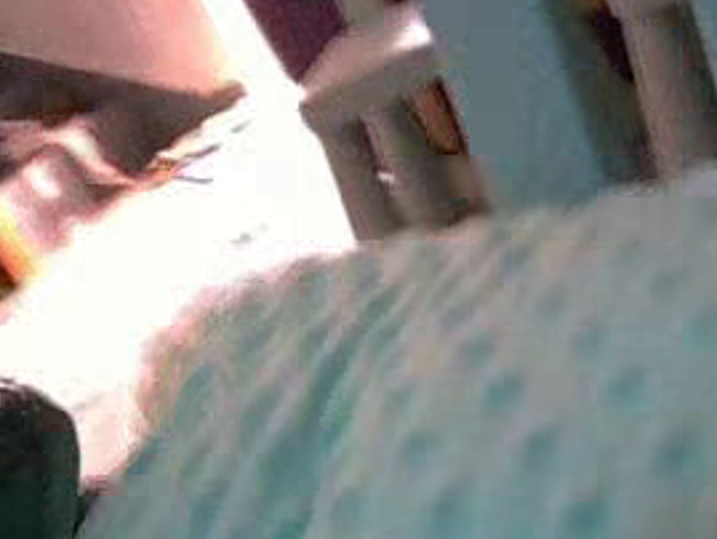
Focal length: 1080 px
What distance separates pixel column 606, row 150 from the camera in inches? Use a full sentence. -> The image puts pixel column 606, row 150 at a depth of 15.8 inches.
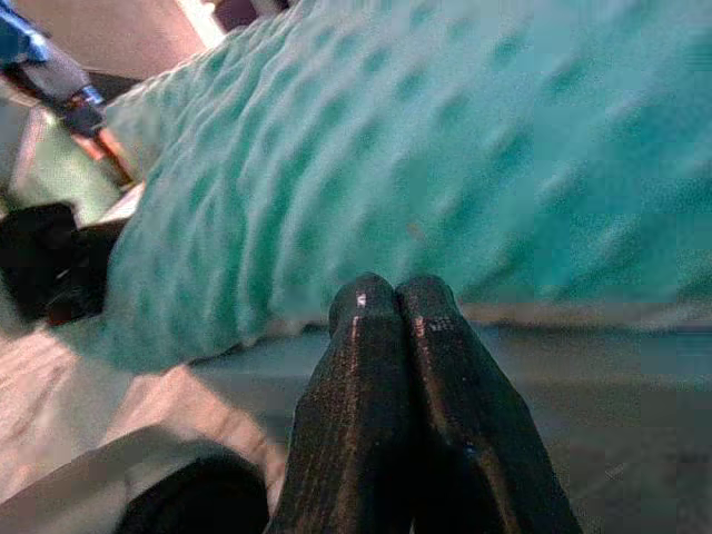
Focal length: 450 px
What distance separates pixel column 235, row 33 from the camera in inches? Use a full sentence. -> The image puts pixel column 235, row 33 at a depth of 9.6 inches.
